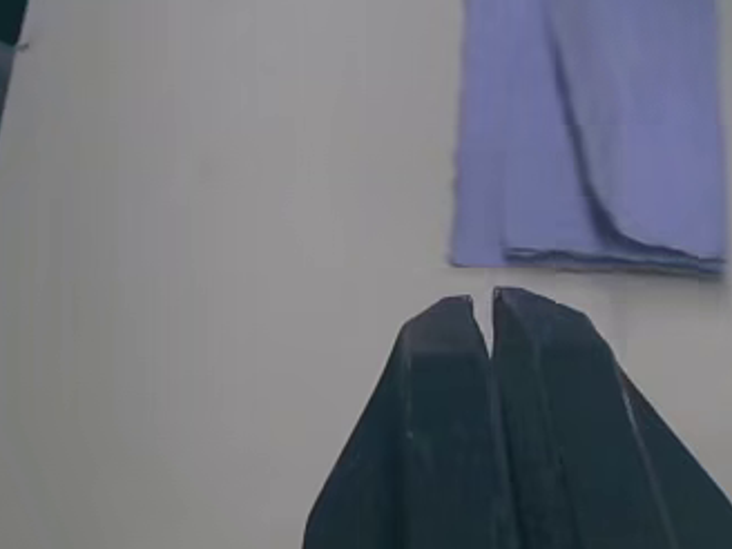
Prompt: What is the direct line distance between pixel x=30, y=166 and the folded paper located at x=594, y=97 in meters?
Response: 0.094

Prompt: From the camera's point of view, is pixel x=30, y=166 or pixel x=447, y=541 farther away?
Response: pixel x=30, y=166

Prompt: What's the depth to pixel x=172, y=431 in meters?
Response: 0.124

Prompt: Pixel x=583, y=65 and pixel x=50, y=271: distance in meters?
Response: 0.093

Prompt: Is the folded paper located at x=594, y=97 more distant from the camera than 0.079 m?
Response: yep

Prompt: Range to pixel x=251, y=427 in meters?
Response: 0.123

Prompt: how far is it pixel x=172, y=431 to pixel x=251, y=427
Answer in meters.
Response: 0.011

